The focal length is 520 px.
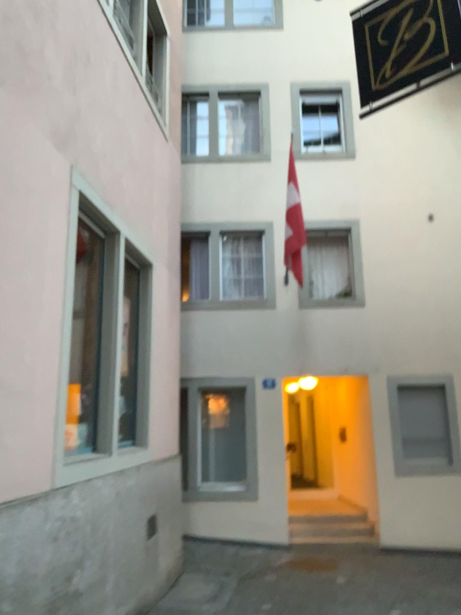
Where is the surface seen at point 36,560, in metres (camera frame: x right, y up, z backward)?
(-1.14, -1.53, -3.06)

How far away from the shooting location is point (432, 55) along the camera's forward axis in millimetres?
2260

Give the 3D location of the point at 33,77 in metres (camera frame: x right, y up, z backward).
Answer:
(-1.25, 1.43, -3.32)

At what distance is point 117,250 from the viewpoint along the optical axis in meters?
4.88

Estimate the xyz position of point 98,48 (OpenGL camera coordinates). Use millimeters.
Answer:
(-1177, 2269, -4664)

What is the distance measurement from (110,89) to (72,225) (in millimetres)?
1896

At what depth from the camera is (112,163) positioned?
16.1 feet

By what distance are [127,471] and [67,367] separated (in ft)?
3.72

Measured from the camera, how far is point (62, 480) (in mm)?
3527

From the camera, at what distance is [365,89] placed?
2.46 metres

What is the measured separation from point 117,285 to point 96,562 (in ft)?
7.53

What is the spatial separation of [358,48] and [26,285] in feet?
7.50

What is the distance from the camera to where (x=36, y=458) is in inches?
126

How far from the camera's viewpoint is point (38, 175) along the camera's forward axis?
11.0 feet

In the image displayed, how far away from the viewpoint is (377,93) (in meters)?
2.45

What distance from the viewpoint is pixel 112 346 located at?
471 cm
